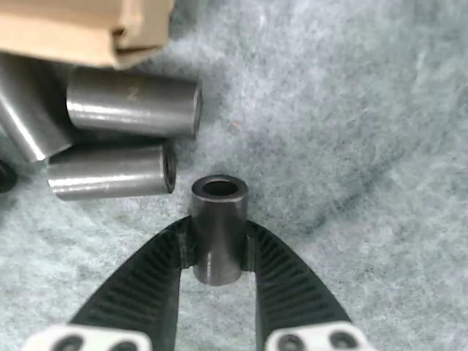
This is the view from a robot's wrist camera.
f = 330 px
What is the real-world size of the dark sleeve at its longest? A rough figure will do. Answer: 4 cm
The dark sleeve less wide than 4 cm? (yes/no) Answer: yes
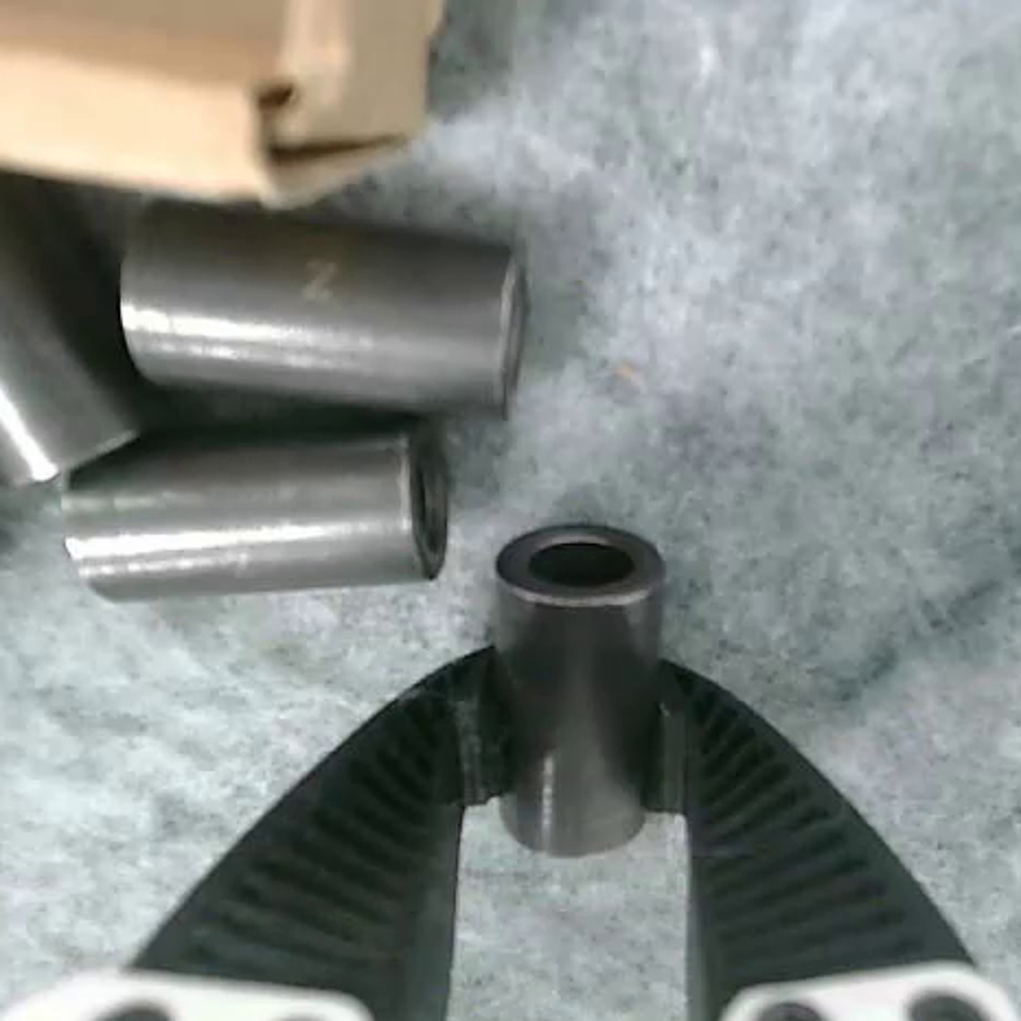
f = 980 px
What is the real-world size of the dark steel sleeve at its longest? A rough figure will do. Answer: 4 cm
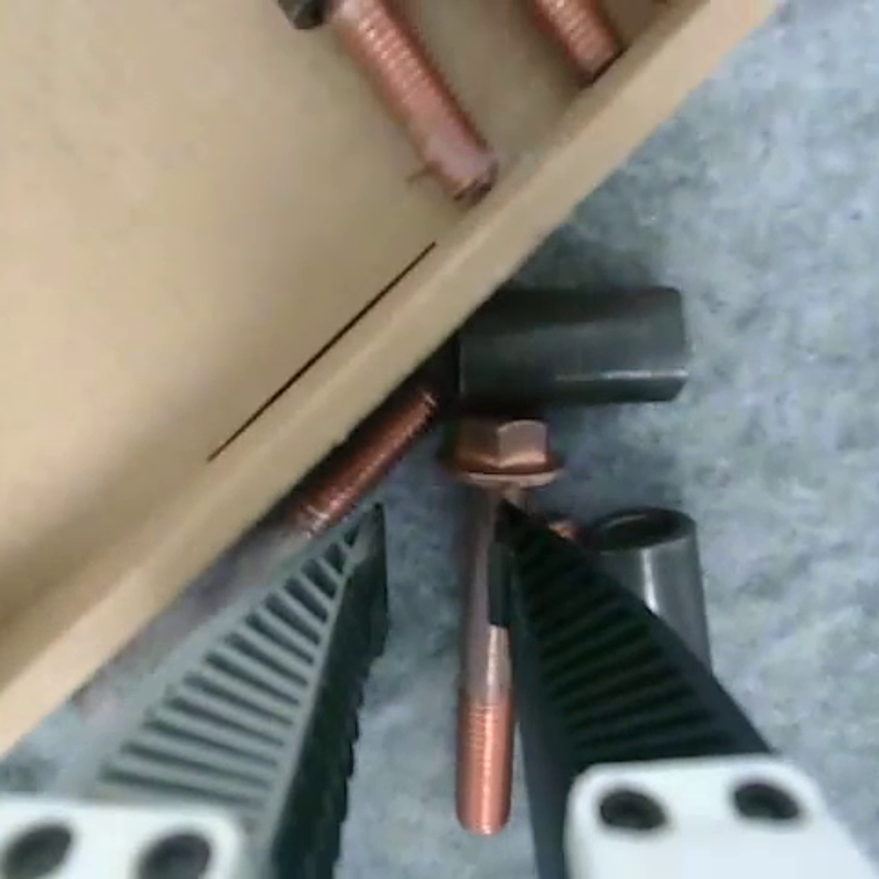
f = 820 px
What is the real-world size of the black sleeve at its longest? A rough figure will do. Answer: 4 cm
